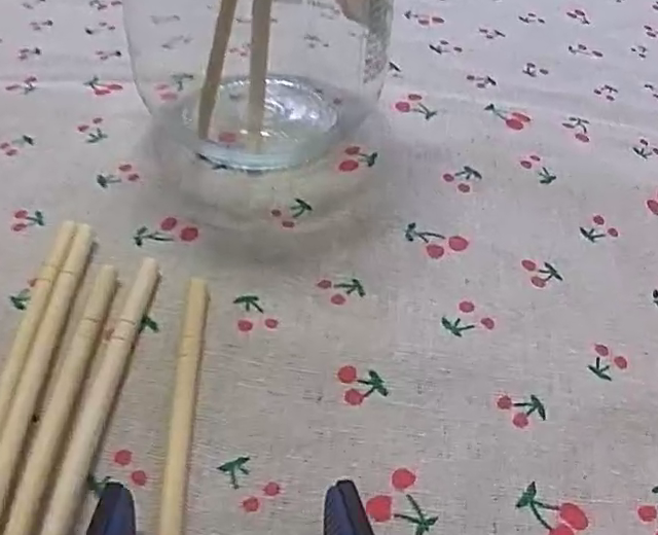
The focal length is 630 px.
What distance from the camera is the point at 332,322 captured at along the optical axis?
0.538 ft

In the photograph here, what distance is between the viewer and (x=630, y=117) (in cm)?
24.5

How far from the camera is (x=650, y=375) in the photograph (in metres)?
0.158

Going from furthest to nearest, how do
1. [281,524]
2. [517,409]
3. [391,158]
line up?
[391,158] → [517,409] → [281,524]

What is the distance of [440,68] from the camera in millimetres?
258

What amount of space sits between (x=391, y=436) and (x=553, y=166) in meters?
0.125

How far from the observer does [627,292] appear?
0.178 metres

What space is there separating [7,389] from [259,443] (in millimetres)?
64

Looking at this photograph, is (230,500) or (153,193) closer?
(230,500)

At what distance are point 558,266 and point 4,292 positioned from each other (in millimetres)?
163

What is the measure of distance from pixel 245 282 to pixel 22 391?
2.59 inches

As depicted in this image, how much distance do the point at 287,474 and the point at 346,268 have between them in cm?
6.5

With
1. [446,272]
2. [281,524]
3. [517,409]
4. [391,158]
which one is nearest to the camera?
[281,524]

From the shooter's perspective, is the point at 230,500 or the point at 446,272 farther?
the point at 446,272

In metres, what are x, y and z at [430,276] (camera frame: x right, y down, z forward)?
(0.029, 0.002, 0.178)

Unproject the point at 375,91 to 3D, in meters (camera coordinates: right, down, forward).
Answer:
(0.016, -0.058, 0.203)

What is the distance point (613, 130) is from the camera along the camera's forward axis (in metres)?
0.236

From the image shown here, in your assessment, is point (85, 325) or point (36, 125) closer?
point (85, 325)

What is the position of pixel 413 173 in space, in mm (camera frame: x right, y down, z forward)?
(28, -31, 208)

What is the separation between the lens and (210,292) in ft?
0.551

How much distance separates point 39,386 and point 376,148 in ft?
0.436

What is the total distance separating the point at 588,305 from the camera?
174 mm

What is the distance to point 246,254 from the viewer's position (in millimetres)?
178
